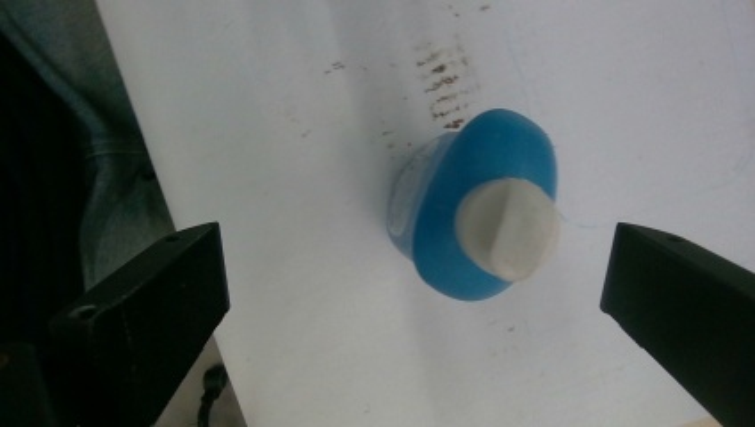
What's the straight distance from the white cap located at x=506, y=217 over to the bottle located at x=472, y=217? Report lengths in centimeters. About 1.1 centimeters.
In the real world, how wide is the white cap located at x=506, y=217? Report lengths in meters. Probably around 0.031 meters.
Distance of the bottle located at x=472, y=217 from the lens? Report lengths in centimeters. Roughly 12.4 centimeters.
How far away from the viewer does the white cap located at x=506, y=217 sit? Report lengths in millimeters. The camera is 117 millimeters from the white cap located at x=506, y=217.
